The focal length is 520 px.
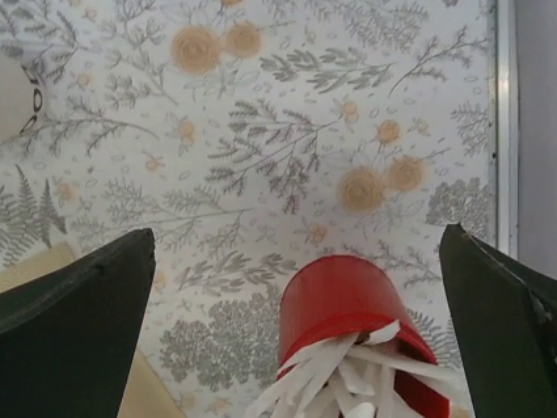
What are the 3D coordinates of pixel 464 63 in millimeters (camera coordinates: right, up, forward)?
(157, 123, 420)

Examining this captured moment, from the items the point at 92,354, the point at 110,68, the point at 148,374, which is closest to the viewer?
the point at 92,354

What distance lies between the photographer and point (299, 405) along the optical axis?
11.07 inches

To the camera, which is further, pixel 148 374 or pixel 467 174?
pixel 148 374

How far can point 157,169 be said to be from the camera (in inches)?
17.40

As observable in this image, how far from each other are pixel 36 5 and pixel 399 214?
35.0cm

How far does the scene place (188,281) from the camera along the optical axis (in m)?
0.46

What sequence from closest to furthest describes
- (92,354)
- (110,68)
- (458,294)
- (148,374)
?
1. (92,354)
2. (458,294)
3. (110,68)
4. (148,374)

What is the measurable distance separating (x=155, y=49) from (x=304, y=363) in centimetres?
27.9

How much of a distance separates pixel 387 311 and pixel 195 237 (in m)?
0.19

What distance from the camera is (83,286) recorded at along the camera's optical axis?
0.10 metres

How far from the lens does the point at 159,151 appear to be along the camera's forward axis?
439 millimetres

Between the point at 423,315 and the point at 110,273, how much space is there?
0.39 meters

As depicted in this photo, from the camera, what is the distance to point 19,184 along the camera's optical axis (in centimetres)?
44.7

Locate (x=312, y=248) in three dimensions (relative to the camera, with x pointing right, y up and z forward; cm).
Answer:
(3.0, -3.4, 45.2)

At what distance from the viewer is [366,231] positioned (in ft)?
1.47

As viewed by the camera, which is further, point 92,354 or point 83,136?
point 83,136

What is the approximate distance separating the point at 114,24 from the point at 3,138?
0.412 feet

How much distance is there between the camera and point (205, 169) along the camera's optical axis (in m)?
0.44

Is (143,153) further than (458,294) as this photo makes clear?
Yes

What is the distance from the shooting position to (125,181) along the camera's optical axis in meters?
0.44

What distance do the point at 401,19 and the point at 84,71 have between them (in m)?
0.27

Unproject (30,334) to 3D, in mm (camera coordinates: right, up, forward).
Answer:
(-40, -20, 86)
